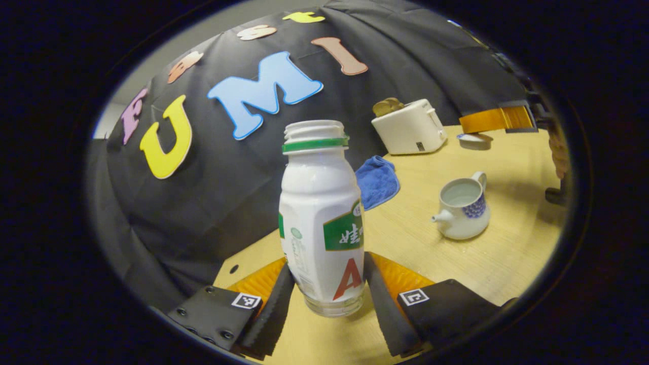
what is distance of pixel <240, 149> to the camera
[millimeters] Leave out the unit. 504
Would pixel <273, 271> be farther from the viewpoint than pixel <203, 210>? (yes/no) No.
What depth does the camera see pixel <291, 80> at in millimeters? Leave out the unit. 490
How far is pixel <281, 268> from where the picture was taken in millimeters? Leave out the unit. 108
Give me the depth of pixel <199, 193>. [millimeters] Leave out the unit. 491
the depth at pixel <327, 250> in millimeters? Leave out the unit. 87
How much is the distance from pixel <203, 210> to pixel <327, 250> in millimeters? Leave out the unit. 642
